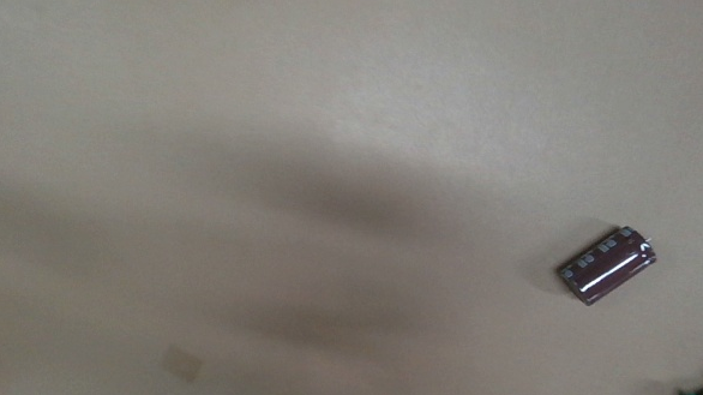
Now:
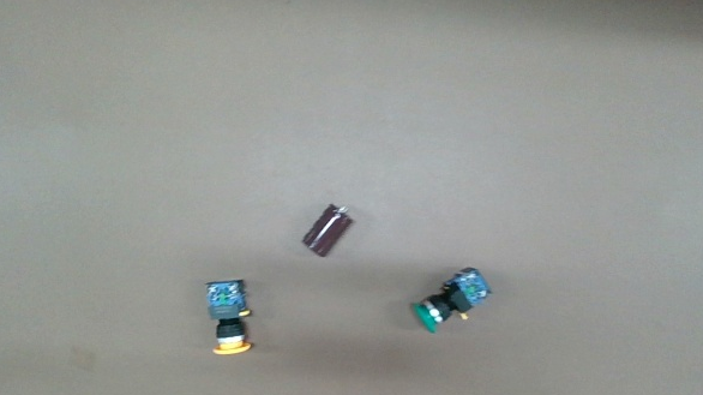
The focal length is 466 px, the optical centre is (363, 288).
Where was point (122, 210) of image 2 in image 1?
[288, 163]
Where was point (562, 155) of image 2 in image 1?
out of view
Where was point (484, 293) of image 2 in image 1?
out of view
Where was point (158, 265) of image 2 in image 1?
[324, 258]
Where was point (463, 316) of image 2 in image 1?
out of view
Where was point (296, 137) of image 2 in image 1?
[601, 105]
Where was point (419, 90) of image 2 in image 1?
out of view
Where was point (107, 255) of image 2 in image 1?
[249, 226]
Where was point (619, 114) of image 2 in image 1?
out of view
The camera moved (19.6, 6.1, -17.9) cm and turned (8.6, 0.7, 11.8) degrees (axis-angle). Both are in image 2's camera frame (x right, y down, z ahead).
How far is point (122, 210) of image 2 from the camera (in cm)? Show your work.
Same point in image 1: (288, 163)
Lens distortion: small
Corrected for the turn = (288, 163) rotated by (-8.6, -0.7, -11.8) degrees = (268, 253)
Parallax in x = 268 - 122 = 146 px
Pixels from centre = 268 - 363 = -95 px
Depth = (focal length · move right - pixels from centre · move ahead) / parallax = (466 · 19.6 - (-95) · (-17.9)) / 146 = (9133.6 - 1700.5) / 146 = 7433.1 / 146 = 50.9 cm
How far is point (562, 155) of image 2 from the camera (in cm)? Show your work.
Same point in image 1: out of view, so can't triangulate
Estimated depth ≈ 49.1 cm
